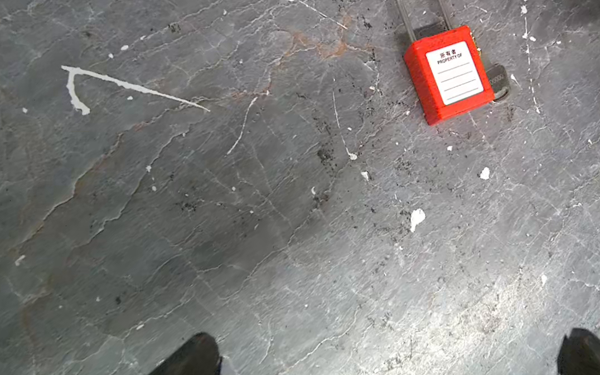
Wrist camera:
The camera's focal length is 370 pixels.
<question>Measure the straight-line distance from the dark key seen at (498, 82) to the red padlock seen at (448, 77). I need it in inches. No need to be exact.</question>
<answer>About 2 inches.</answer>
<question>So how far is the spot at pixel (518, 263) from the spot at pixel (169, 120)? I need it in inches. No need to be exact.</question>
<answer>They're about 8 inches apart.</answer>
<question>How far does the camera sit from the dark key seen at (498, 82)? I need it in inches. No need to be exact.</question>
<answer>It's 8 inches away.</answer>
<question>Distance of the spot at pixel (141, 218) from the lens? I need it in inches. No need to be exact.</question>
<answer>I'd estimate 8 inches.</answer>
<question>distance from camera to the spot at pixel (564, 249)? I need it in inches. No need to be exact.</question>
<answer>Close to 8 inches.</answer>
